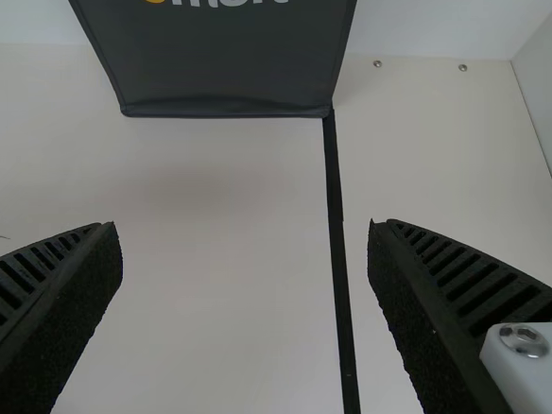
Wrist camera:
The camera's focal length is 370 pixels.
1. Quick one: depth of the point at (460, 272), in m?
0.09 meters
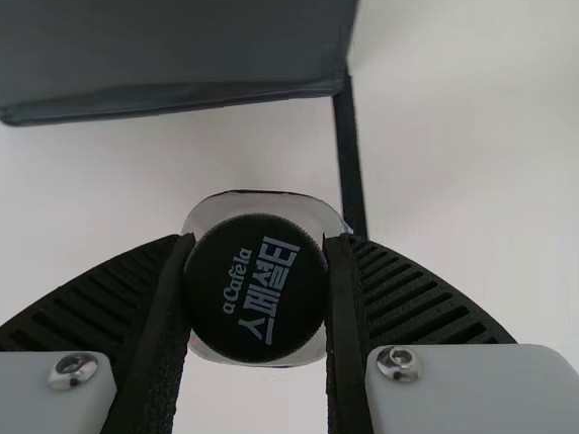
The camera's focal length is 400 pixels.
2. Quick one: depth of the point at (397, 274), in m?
0.10 meters
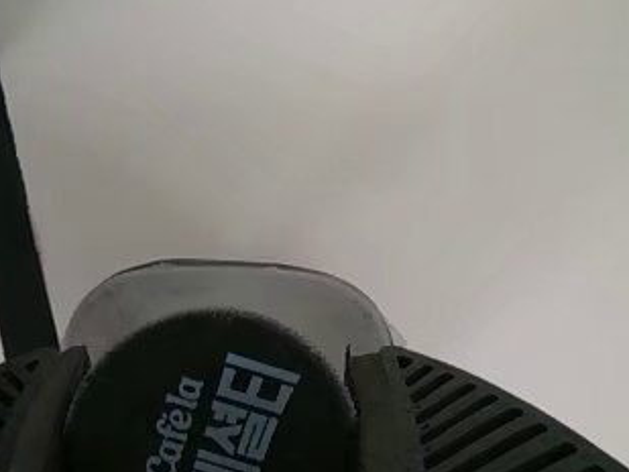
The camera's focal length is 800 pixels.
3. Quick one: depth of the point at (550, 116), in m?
0.30 meters
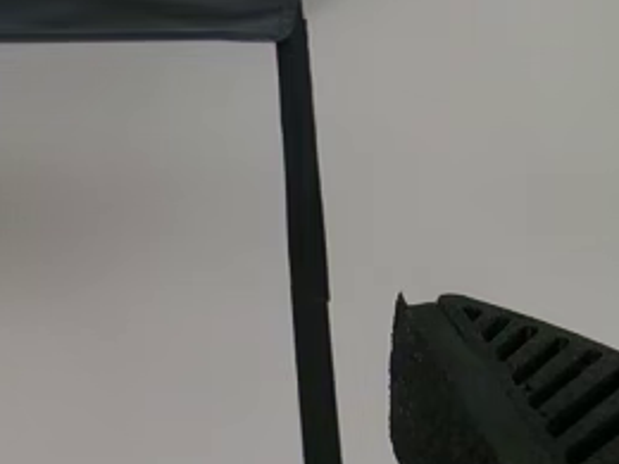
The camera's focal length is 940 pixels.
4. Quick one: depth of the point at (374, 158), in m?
0.52 meters
